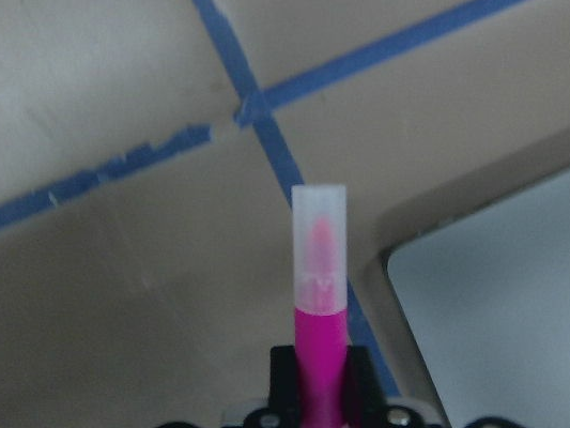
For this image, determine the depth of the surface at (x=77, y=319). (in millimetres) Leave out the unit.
209

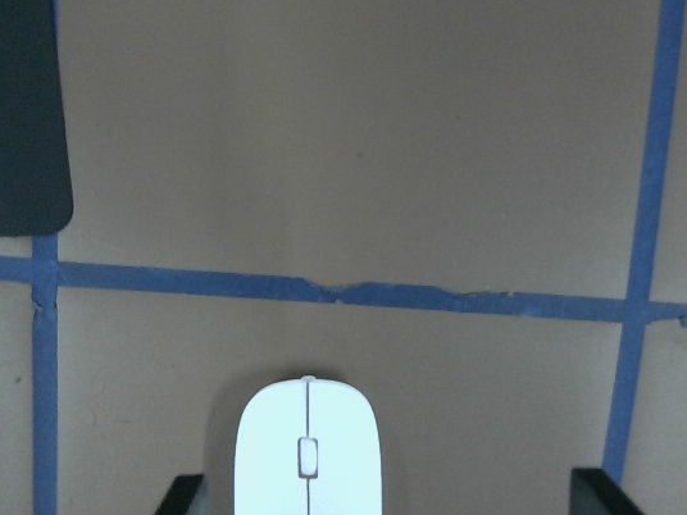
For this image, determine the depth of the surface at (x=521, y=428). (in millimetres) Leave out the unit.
252

